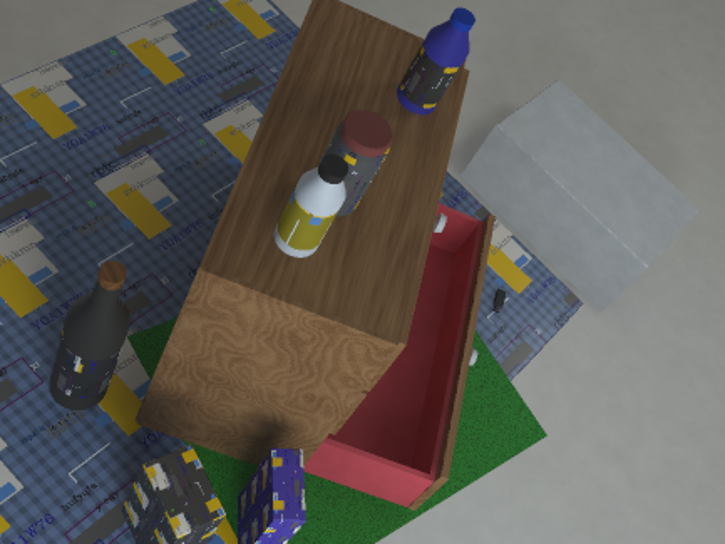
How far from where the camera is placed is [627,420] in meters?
2.63

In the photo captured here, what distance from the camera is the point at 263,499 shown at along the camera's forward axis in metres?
1.30

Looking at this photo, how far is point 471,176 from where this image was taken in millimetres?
2857

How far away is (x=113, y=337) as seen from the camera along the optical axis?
1.27 meters

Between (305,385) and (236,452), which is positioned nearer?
(305,385)

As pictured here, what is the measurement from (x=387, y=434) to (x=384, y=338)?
0.43m

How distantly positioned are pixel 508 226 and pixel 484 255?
124.7 centimetres

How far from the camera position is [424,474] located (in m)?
1.41

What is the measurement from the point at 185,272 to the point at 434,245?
0.44 metres

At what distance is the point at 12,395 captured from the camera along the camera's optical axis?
1399 millimetres

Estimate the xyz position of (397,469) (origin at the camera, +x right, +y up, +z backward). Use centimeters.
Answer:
(4.9, -27.0, -140.6)

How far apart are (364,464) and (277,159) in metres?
0.46

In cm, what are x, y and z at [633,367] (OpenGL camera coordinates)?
(74.3, -26.3, -273.6)

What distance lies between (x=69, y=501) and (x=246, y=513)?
224 mm

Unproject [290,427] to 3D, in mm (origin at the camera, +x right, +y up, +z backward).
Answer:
(-92, -202, -1349)

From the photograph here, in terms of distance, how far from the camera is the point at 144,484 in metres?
1.26

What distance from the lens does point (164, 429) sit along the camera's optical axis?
1.43 m

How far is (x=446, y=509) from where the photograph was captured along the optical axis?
232.9 centimetres

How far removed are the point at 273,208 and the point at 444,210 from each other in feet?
1.82
